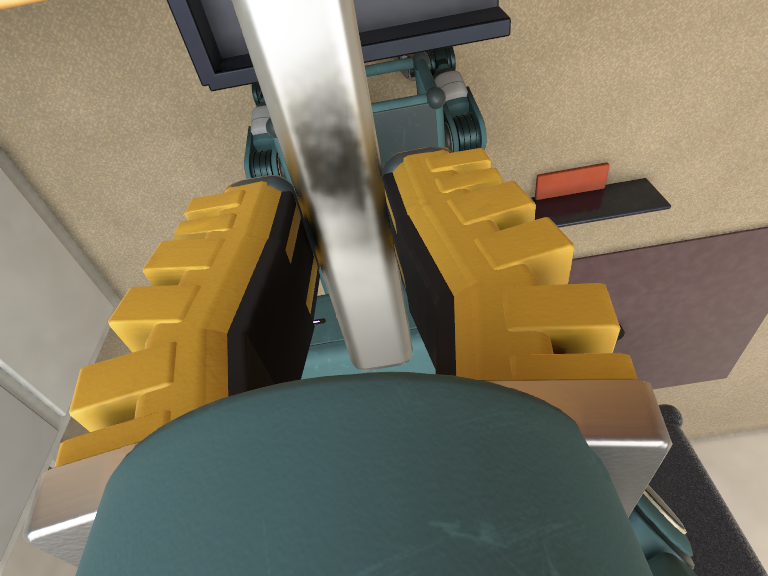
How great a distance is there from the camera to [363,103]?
99 millimetres

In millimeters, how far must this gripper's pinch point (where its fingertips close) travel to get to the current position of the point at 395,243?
12

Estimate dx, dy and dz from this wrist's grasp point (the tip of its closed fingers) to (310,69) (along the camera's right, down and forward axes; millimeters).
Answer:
(-6, -31, -26)

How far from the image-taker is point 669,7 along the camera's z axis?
1151 millimetres

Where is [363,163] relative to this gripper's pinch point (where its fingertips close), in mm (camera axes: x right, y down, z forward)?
(4, -17, -10)

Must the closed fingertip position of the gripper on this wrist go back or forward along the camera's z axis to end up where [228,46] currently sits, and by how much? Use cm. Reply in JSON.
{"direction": "forward", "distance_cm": 28.3}

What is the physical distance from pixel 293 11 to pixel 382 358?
10.4 cm

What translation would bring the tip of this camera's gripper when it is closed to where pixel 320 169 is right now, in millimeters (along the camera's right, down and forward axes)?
(-6, -15, -11)

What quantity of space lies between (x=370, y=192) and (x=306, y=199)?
0.051ft

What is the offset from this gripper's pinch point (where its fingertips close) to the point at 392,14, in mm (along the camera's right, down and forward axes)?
(16, -217, 276)

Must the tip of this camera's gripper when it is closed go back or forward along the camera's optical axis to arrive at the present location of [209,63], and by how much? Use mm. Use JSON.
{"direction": "forward", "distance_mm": 257}

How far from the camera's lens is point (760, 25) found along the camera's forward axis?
3.933 ft

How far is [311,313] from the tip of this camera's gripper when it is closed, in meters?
0.02

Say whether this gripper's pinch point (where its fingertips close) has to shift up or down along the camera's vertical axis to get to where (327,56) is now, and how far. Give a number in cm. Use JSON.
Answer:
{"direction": "up", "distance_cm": 3.3}

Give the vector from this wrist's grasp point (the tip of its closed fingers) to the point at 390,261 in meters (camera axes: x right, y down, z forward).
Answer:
(0.010, 0.004, 0.012)

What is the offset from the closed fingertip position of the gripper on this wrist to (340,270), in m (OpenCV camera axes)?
(-0.003, 0.007, 0.011)

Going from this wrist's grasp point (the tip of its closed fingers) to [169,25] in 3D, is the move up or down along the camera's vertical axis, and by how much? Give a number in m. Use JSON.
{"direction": "up", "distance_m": 0.594}

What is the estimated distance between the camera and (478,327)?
0.234 feet

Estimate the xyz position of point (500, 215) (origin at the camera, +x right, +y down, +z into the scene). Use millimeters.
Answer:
(22, -14, 89)

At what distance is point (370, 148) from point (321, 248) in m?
0.03
